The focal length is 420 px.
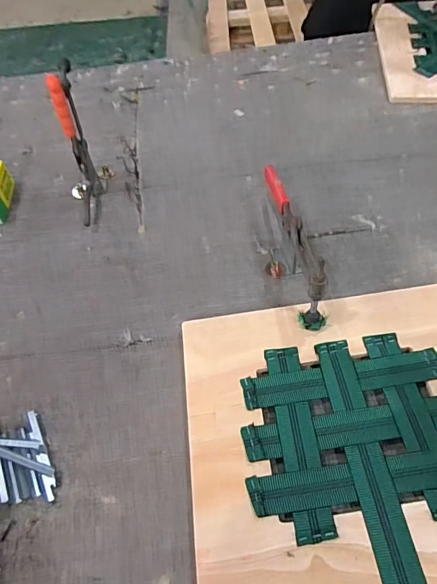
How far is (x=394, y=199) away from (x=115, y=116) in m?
0.63

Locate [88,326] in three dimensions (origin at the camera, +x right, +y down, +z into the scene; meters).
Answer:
(-0.203, 0.057, 0.671)

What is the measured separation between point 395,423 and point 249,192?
503 millimetres

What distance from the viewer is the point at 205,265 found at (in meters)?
0.73

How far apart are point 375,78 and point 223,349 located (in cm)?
79.3

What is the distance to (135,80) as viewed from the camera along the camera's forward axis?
110.7 centimetres

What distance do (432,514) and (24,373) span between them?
0.58 meters

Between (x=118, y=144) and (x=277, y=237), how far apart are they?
428 mm

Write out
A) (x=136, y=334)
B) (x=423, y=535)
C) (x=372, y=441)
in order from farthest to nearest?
(x=136, y=334)
(x=372, y=441)
(x=423, y=535)

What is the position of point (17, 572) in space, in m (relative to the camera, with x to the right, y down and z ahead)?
(-0.236, 0.327, 0.461)

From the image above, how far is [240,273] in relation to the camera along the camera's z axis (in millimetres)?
713

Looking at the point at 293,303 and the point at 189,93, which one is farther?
the point at 189,93

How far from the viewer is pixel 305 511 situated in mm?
461

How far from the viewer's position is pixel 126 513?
490 millimetres

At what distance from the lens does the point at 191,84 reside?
3.580 feet

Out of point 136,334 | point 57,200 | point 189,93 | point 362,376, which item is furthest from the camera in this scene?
point 189,93

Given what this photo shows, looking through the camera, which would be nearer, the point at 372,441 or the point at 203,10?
the point at 372,441

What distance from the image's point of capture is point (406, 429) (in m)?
0.51

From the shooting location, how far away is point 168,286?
71.1 centimetres

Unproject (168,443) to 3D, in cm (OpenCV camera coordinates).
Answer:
(-6.6, 20.2, 54.2)

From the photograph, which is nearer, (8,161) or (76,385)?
(76,385)

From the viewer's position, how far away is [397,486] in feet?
1.53

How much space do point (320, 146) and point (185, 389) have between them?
59.0cm
